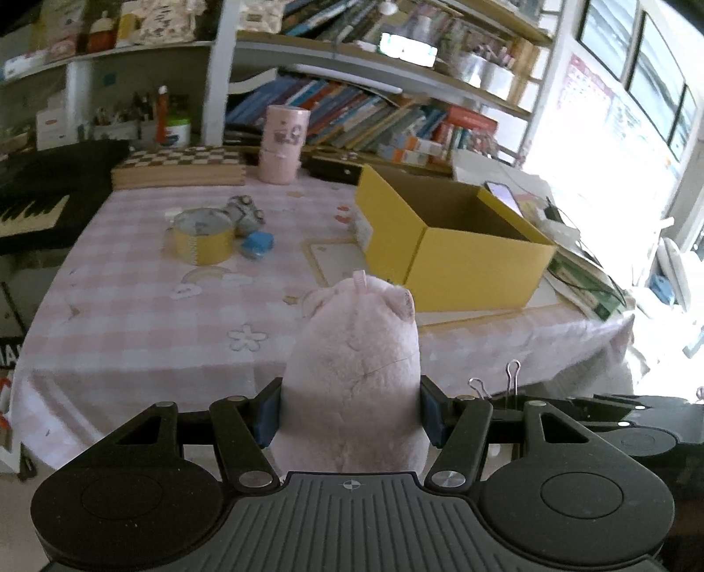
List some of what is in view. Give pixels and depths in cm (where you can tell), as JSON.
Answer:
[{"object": "yellow tape roll", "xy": [203, 236]}, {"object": "blue toy car", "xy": [258, 244], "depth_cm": 41.0}, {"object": "grey toy car", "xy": [244, 214], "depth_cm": 43.3}, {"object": "pink plush pig", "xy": [352, 374], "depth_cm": 11.7}, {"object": "black keyboard", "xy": [40, 198]}]

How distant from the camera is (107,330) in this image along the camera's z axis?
0.272 meters

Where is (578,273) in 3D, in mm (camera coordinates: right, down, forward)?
(486, -64, 590)

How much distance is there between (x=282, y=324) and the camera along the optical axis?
0.343m

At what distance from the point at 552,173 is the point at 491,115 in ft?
1.953

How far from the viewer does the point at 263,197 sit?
0.581 metres

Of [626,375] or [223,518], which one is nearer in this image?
[223,518]

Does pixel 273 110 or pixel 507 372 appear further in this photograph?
pixel 273 110

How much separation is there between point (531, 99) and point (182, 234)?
1175 mm

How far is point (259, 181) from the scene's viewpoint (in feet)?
2.108

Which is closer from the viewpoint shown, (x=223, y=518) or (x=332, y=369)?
(x=223, y=518)

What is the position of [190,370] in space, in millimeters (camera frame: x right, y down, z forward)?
(-151, 62, 274)

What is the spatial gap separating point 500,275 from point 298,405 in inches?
14.53

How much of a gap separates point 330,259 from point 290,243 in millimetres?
68

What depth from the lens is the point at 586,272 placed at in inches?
23.26

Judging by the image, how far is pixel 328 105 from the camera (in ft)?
2.508

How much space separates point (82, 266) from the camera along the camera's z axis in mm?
329

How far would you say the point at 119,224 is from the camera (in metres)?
0.421
